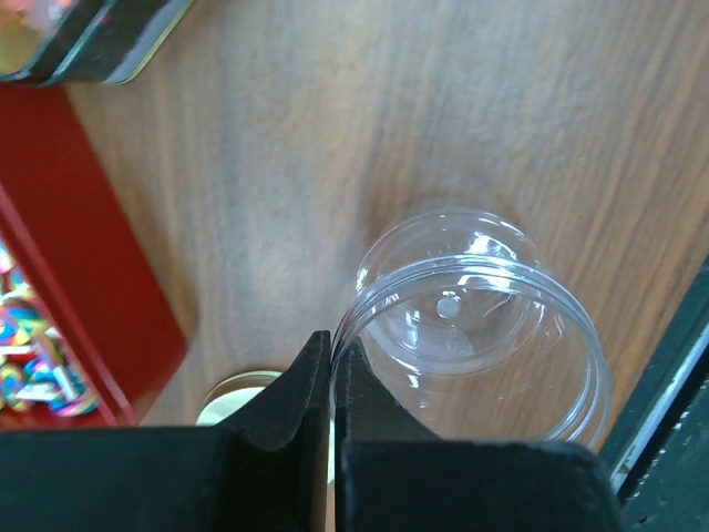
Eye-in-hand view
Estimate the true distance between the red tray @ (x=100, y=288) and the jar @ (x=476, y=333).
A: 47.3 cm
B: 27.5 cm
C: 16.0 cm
C
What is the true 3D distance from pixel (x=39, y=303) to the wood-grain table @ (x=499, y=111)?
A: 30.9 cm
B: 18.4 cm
B
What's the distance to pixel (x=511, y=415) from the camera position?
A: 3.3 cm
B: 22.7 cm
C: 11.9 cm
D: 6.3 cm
B
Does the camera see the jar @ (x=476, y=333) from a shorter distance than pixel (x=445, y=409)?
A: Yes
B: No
A
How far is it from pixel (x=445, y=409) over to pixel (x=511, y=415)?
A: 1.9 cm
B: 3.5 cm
B
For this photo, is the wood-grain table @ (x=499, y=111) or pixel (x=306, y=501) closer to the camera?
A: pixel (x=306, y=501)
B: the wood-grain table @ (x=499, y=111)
A
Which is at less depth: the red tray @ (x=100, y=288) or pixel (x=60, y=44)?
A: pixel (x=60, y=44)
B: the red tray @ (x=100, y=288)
A
